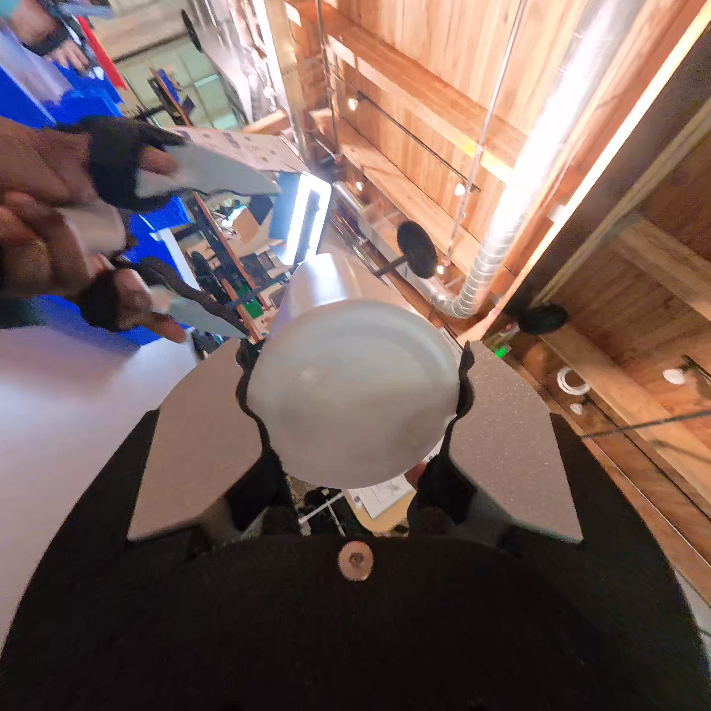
If I'm looking through this camera, how far away is the spot at pixel (394, 175)?
1. 1.41m 2. 4.22m 3. 7.30m 4. 2.44m
Answer: 2. 4.22m
If I'm looking through this camera, how far away is the spot at pixel (576, 319)?
1. 1.86m 2. 3.07m
Answer: 2. 3.07m
If I'm looking through this camera, how far away is the spot at pixel (366, 390)?
1. 0.02m 2. 0.05m 3. 0.10m
Answer: 3. 0.10m
